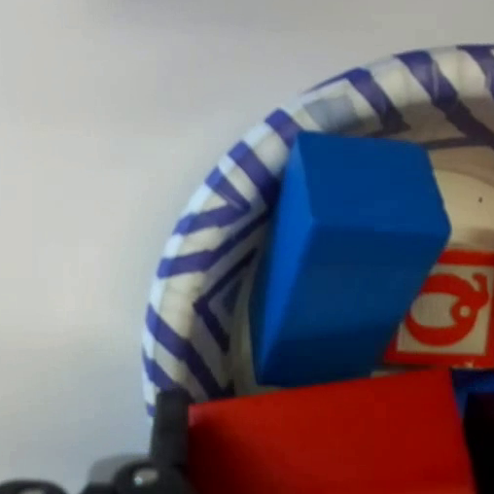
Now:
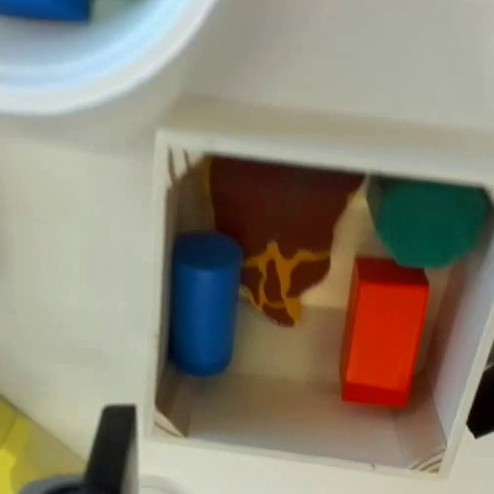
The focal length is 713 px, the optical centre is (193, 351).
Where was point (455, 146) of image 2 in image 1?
out of view
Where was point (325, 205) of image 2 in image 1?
out of view
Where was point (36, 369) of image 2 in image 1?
out of view
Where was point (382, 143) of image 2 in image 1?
out of view
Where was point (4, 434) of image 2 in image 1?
out of view
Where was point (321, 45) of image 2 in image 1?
out of view
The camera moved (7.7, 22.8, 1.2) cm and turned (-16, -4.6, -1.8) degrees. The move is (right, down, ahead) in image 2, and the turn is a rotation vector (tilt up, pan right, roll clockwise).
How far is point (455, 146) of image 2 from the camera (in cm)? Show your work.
In image 1: out of view, so can't triangulate
Depth by eye ≈ 26.5 cm
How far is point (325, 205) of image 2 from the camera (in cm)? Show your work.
In image 1: out of view, so can't triangulate
Depth by eye ≈ 28.7 cm
